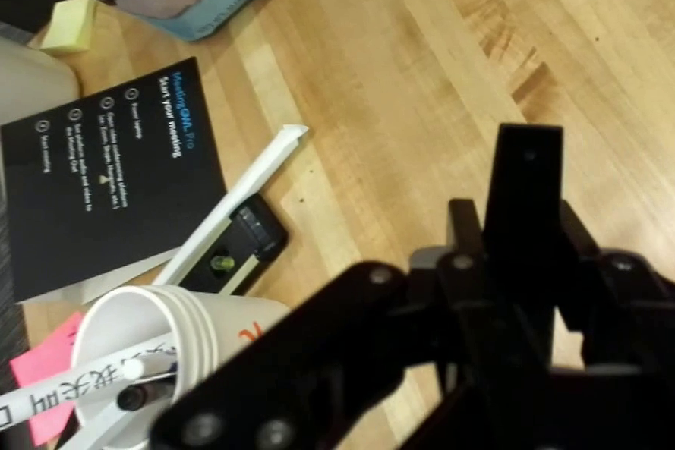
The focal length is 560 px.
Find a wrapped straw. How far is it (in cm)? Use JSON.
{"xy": [237, 196], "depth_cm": 39.1}
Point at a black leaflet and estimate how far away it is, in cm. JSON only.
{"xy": [115, 184], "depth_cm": 43.3}
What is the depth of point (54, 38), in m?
0.537
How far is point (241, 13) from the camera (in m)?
0.447
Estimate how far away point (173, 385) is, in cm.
25.8
